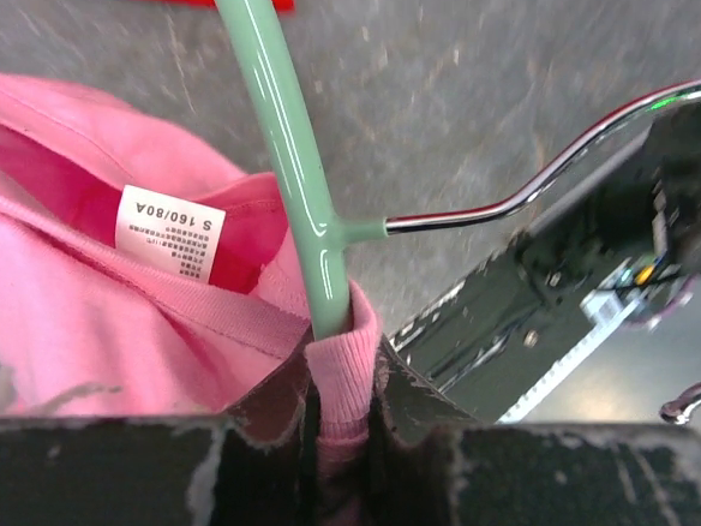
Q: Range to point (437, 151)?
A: 15.1 inches.
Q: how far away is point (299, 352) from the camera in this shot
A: 4.4 inches.
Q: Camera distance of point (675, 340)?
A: 17.5 inches.
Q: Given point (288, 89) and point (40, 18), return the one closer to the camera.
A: Point (288, 89).
